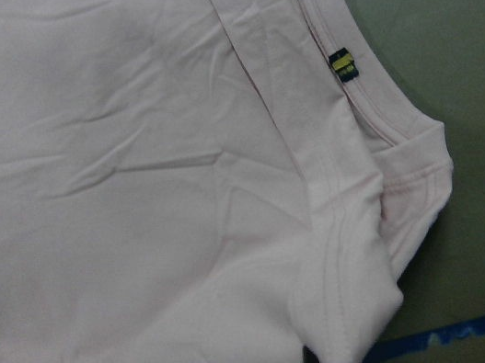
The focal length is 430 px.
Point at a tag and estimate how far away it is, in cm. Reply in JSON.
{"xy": [341, 60], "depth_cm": 24.2}
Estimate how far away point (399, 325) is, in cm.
24.3
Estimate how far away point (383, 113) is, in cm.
23.9
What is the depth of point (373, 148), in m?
0.240
